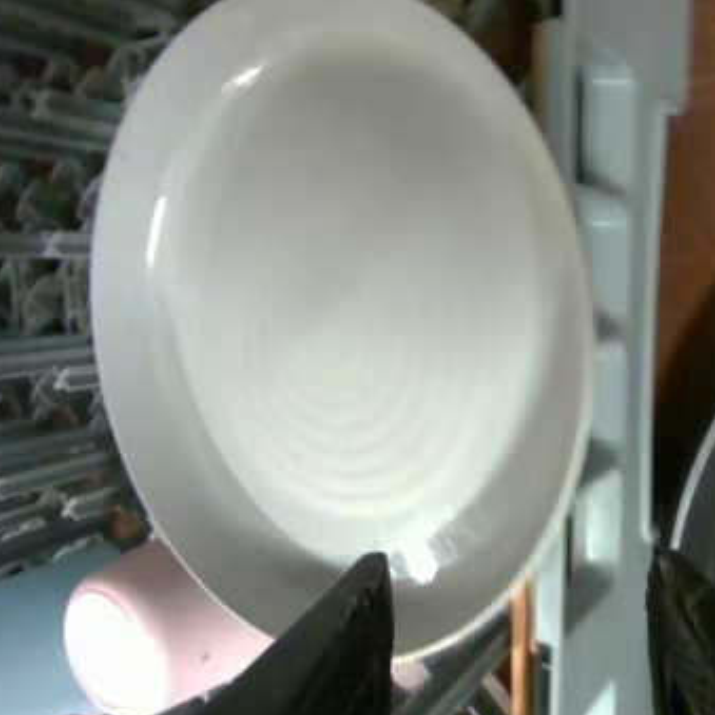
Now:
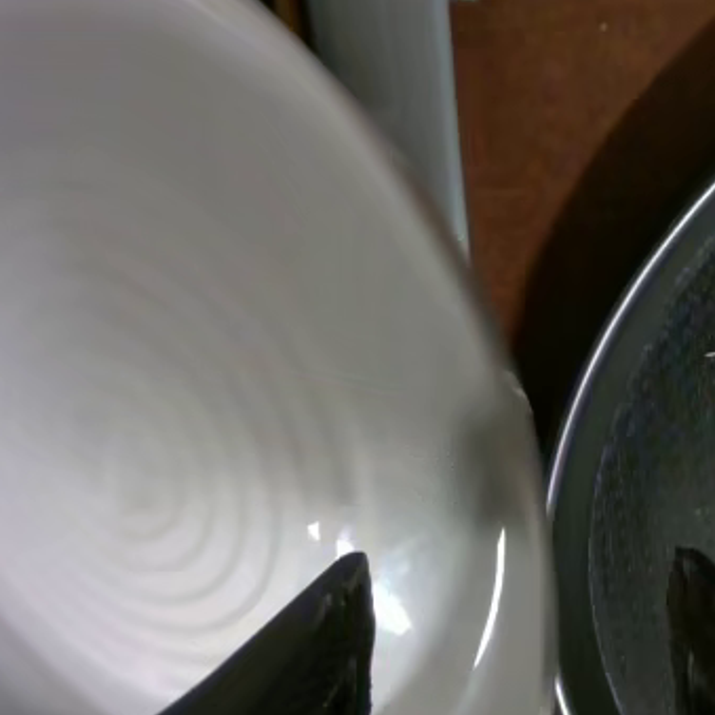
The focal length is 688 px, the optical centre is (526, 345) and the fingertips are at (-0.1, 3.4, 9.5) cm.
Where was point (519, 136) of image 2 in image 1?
[693, 217]
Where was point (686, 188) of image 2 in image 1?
out of view
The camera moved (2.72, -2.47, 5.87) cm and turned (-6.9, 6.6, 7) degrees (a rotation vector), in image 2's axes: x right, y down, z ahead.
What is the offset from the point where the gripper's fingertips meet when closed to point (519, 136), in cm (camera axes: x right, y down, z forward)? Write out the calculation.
Match in image 1: (693, 217)
Lens distortion: small
Corrected for the turn = (693, 217) rotated by (6.9, -6.6, -7) degrees = (593, 117)
Shift in x = 593 - 519 = 74 px
Pixels from centre = 593 - 526 = 67 px
Depth = (focal length * move right - pixels from centre * move ahead) / shift = (688 * 2.72 - 67 * 5.87) / 74 = (1871.36 - 393.29) / 74 = 1478.07 / 74 = 20.0 cm
Right of the camera = (x - centre x) * depth / focal length = (519 - 526) * 20.0 / 688 = -0.2 cm
Down from the camera = (y - centre y) * depth / focal length = (136 - 345) * 20.0 / 688 = -6.1 cm
From the fingertips = (right, down, depth) - fingertips = (-0.2, -6.1, 20.0) - (-0.1, 3.4, 9.5) = (-0.1, -9.5, 10.5) cm
If I closed now, would that point be between the fingertips? no
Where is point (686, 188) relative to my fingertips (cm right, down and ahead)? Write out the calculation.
Match in image 1: out of view, so can't triangulate
Depth ≈ 18.9 cm
Right of the camera = (x - centre x) * depth / focal length = (686 - 526) * 18.9 / 688 = 4.4 cm
Down from the camera = (y - centre y) * depth / focal length = (188 - 345) * 18.9 / 688 = -4.3 cm
From the fingertips = (right, down, depth) - fingertips = (4.4, -4.3, 18.9) - (-0.1, 3.4, 9.5) = (4.5, -7.7, 9.4) cm
If I closed now, would that point be between the fingertips? no
